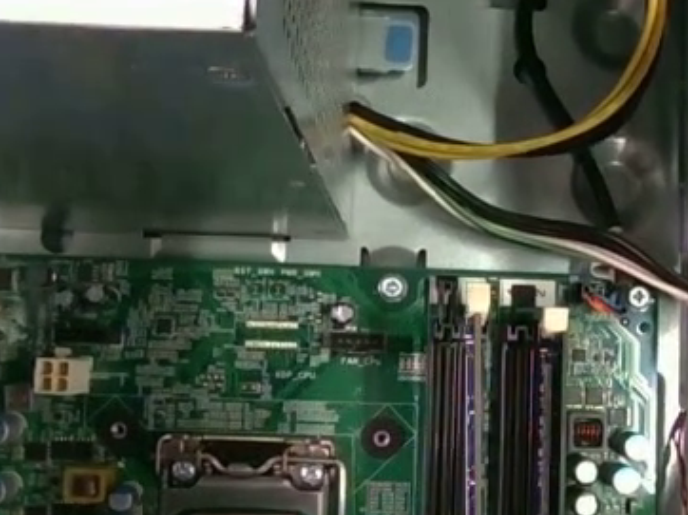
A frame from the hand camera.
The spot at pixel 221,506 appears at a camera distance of 212 mm.
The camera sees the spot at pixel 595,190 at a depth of 228 mm.
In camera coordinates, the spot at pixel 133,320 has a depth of 225 mm.
